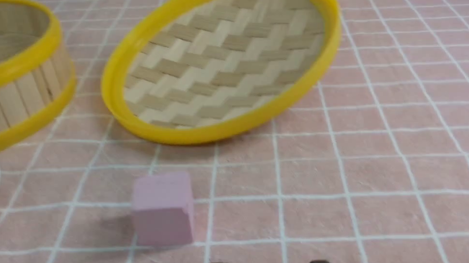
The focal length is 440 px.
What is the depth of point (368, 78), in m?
0.422
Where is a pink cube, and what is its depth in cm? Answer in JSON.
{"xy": [163, 208], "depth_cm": 25.5}
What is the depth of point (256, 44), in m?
0.413
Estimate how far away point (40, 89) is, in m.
0.377
